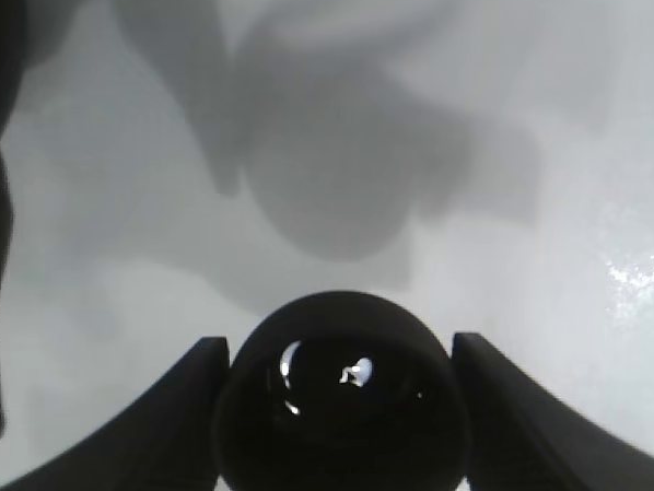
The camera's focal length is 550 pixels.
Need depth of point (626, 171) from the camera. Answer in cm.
Roughly 15.7 centimeters.
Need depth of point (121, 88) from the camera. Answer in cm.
Roughly 17.0 centimeters.
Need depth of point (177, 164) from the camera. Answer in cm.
Roughly 17.4 centimeters.
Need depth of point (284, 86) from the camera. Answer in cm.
Roughly 16.3 centimeters.
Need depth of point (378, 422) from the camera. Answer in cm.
Roughly 13.2 centimeters.
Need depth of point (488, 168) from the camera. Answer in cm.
Roughly 16.0 centimeters.
